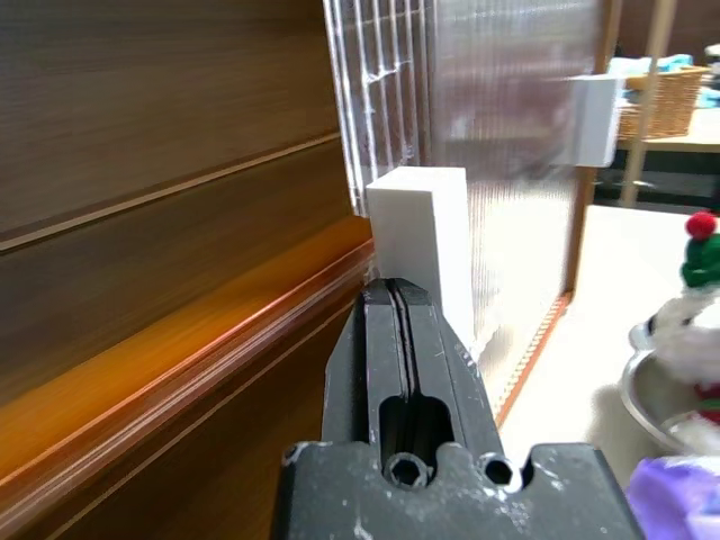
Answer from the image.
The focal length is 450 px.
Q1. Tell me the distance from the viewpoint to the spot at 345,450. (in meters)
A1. Close to 0.060 m.

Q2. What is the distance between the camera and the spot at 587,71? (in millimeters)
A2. It's roughly 267 mm from the lens.

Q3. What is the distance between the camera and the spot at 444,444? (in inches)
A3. 2.4 in.

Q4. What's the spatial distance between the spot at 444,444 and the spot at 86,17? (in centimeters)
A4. I'd say 22.0 cm.

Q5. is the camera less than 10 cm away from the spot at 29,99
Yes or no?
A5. no

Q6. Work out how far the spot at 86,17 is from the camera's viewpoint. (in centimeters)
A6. About 18.4 cm from the camera.

